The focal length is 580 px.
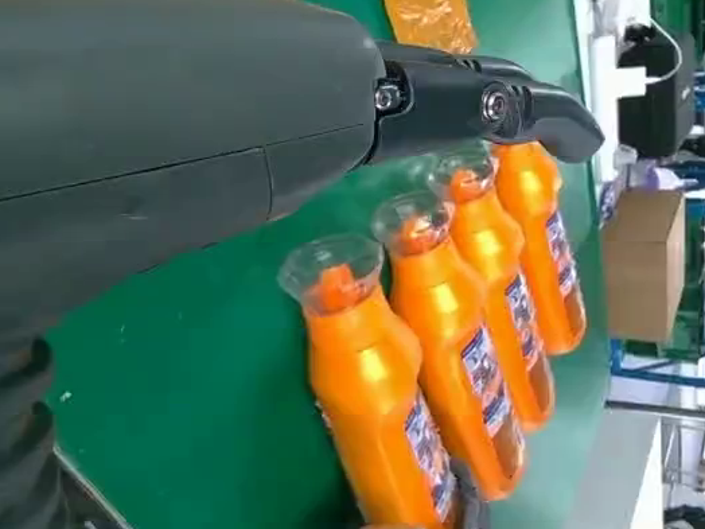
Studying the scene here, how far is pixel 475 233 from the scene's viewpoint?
0.43 metres

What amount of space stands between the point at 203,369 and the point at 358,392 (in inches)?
3.23

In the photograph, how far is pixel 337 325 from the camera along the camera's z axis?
1.063 ft

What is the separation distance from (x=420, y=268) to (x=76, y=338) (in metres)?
0.20

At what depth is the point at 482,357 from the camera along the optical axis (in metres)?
0.40

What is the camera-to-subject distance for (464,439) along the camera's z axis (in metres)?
0.41

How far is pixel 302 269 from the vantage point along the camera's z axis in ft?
1.08

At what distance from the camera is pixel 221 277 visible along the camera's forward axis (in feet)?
1.04

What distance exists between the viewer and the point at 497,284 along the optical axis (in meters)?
0.45

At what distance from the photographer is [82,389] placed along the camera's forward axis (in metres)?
0.26

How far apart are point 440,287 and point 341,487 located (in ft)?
0.51

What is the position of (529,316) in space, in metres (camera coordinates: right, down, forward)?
(0.154, 0.046, 0.484)

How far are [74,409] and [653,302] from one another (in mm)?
801

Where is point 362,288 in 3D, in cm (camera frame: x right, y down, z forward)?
(0.7, 1.4, 32.5)

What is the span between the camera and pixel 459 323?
14.97 inches

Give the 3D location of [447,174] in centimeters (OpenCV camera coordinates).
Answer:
(7.3, -6.8, 43.5)

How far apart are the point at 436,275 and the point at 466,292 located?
26mm

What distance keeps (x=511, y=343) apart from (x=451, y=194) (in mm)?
137
